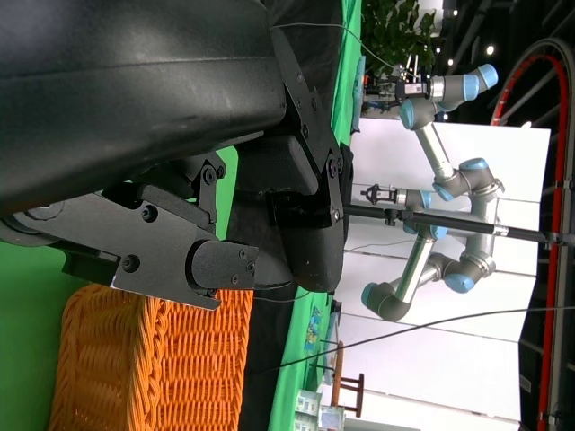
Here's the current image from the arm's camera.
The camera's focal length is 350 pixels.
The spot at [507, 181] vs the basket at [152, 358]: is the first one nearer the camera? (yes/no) no
